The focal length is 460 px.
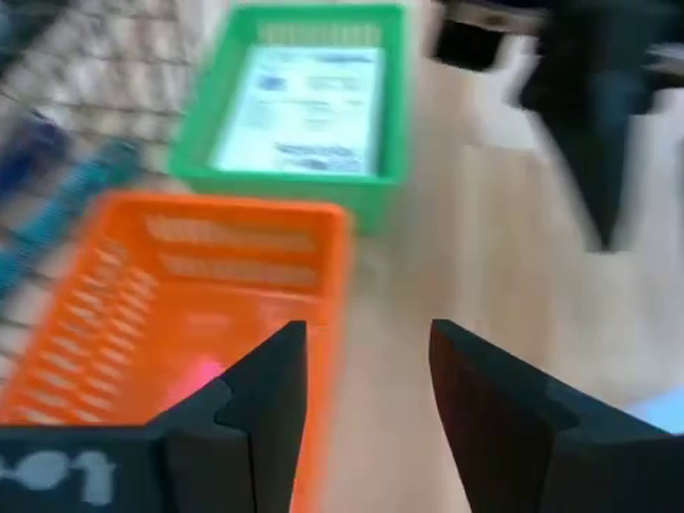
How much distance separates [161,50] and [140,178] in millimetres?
144

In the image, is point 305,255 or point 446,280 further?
point 446,280

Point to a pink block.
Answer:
[200,374]

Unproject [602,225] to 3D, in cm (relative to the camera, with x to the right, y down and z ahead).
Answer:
(8.8, -1.0, 15.8)

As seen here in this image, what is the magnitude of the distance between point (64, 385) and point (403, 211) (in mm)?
187

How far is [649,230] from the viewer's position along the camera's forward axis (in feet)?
0.835

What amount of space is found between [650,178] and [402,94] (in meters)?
0.158

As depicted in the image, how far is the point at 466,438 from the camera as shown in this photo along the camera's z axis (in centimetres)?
8.4

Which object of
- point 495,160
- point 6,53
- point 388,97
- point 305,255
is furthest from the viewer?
point 6,53

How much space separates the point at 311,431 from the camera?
156mm

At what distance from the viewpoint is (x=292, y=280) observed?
236 millimetres

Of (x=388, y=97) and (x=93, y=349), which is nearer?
(x=93, y=349)

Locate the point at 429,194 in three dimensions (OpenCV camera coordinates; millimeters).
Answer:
(52, -37, 275)

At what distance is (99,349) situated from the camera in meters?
0.191

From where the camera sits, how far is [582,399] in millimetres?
68

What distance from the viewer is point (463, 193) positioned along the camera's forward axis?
0.902ft

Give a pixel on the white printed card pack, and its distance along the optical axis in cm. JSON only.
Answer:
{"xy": [298, 106], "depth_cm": 26.7}

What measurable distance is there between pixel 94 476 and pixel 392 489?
6.92 inches

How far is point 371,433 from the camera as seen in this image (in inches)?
7.85
